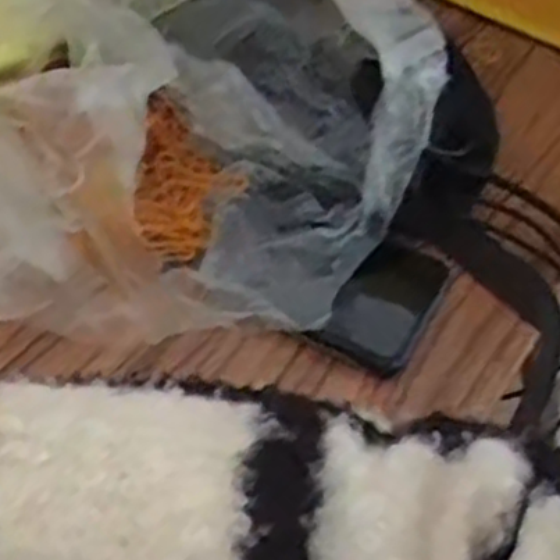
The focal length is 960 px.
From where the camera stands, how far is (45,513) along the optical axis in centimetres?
28.6

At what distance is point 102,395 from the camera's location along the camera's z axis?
0.33m

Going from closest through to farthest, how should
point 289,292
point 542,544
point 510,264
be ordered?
point 542,544 → point 289,292 → point 510,264

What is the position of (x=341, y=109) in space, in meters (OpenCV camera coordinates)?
(0.028, -0.079, 0.445)

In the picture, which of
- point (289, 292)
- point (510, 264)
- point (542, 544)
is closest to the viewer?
point (542, 544)

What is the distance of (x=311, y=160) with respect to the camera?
18.42 inches

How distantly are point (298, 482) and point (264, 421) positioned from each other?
0.03 meters

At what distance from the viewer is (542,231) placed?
510 mm

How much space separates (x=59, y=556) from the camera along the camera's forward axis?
0.927 ft

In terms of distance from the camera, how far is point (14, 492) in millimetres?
286

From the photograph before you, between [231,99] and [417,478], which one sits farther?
[231,99]

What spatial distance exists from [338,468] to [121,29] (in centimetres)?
22.3

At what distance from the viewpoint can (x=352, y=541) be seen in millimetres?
302

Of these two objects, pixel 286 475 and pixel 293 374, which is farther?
pixel 293 374

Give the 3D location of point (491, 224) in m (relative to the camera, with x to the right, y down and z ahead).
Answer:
(0.111, -0.029, 0.511)

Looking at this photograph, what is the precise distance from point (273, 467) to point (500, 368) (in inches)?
7.56

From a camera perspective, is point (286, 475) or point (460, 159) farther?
point (460, 159)

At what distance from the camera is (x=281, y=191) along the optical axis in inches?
18.79

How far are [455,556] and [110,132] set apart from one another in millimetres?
205

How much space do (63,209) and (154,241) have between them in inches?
3.24

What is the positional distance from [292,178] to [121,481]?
218 millimetres

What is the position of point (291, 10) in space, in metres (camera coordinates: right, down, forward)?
(0.005, -0.121, 0.431)

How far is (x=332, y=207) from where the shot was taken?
47.2 centimetres
